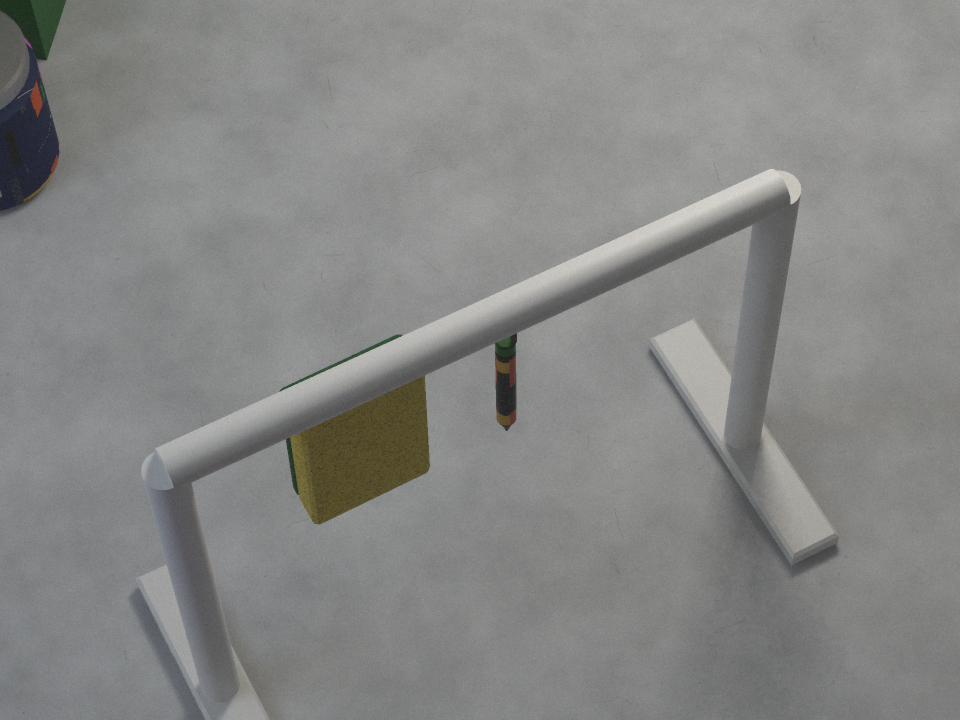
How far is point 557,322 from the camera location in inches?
59.50

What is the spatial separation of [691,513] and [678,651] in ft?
0.278

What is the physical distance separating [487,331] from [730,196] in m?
0.137

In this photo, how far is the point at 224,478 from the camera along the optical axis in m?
1.463

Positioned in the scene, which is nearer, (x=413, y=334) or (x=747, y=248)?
(x=413, y=334)

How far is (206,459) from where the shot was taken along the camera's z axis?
1167 millimetres

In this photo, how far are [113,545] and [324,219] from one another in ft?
0.801

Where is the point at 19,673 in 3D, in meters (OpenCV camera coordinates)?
(-0.251, 0.171, 1.404)

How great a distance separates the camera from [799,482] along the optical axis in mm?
1442

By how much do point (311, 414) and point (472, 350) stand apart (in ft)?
0.270

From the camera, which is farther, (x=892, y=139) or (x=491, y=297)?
(x=892, y=139)

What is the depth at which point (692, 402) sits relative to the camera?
4.825ft

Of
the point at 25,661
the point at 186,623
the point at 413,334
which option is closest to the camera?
the point at 413,334

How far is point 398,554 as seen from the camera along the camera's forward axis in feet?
4.714

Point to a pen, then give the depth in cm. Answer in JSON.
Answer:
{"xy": [505, 382], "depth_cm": 126.2}

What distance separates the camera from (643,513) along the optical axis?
144.7 cm

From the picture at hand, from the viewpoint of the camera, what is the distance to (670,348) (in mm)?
1487

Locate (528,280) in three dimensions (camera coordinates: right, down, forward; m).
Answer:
(0.023, -0.037, 1.211)
